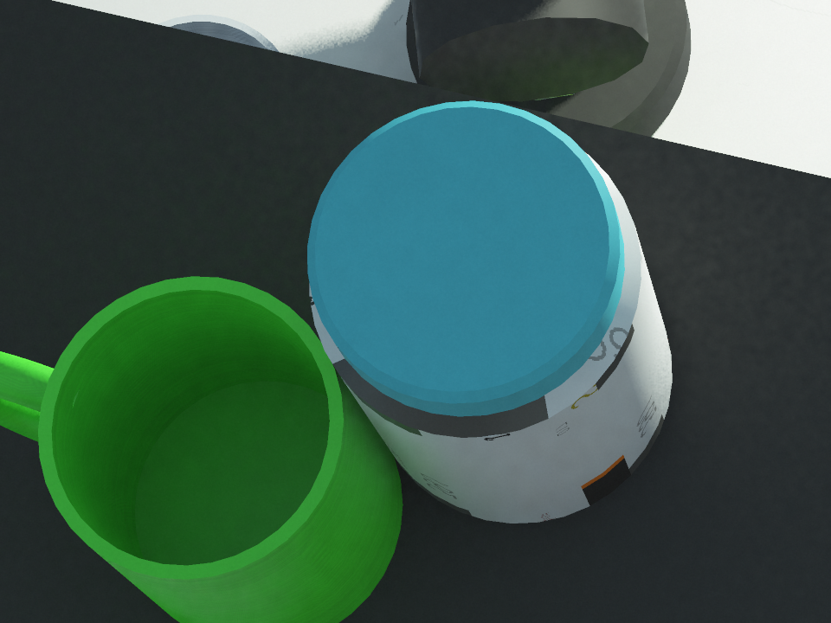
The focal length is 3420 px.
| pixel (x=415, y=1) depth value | 1.347 meters |
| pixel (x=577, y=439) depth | 0.735 meters |
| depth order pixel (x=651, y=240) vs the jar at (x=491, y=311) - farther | Pixel (x=651, y=240) |
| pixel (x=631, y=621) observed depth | 0.788 meters |
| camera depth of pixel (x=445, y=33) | 1.322 meters |
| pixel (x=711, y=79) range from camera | 1.466 meters |
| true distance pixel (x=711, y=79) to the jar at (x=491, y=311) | 0.784 meters |
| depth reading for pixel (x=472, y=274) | 0.699 meters |
